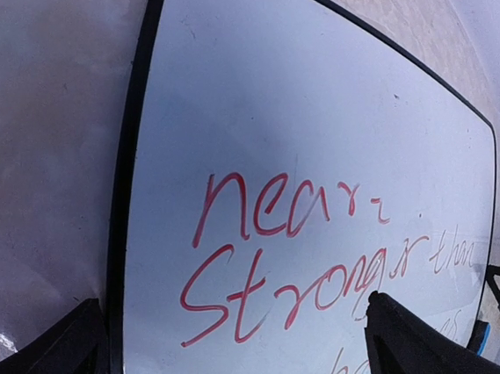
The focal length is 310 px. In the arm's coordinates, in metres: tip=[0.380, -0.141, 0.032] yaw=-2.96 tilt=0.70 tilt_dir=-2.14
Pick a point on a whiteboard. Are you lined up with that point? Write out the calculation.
Whiteboard: pixel (312, 174)
Where the gripper would land if lowered straight down: (210, 298)
Error right in the image ≈ 0.052 m
Error up in the image ≈ 0.047 m
Image right, in the arm's axes = (cos(yaw), sin(yaw)) = (cos(-2.96), sin(-2.96)) = (-0.984, -0.181)
Image up, in the arm's axes = (-sin(yaw), cos(yaw)) = (0.181, -0.984)
Move = error right · image right + error up · image up = 0.052 · (-0.984, -0.181) + 0.047 · (0.181, -0.984) = (-0.043, -0.056) m
New position = tip + move = (0.380, -0.141) + (-0.043, -0.056) = (0.337, -0.197) m
Distance to move = √((-0.043)² + (-0.056)²) = 0.071 m
Lined up (within 0.02 m)? 0.071 ≥ 0.02, so no
